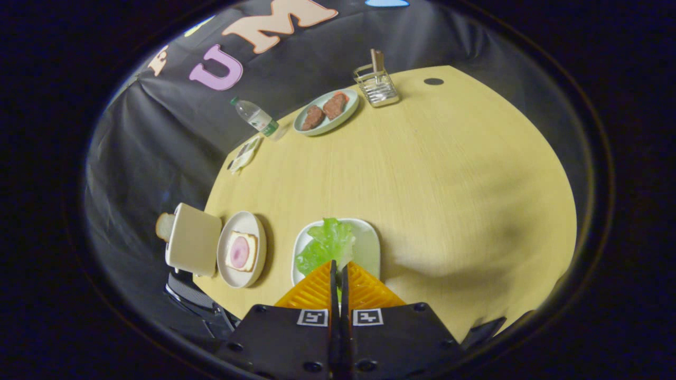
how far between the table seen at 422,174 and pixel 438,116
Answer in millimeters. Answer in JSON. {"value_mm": 160}
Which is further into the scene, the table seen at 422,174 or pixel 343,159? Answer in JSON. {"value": "pixel 343,159"}
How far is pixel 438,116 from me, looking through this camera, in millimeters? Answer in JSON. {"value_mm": 263}
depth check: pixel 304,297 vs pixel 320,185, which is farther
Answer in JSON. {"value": "pixel 320,185"}
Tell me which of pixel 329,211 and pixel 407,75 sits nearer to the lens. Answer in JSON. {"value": "pixel 329,211"}
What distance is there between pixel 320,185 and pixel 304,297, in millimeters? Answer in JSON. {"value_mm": 256}
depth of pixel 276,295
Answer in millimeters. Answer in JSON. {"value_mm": 260}
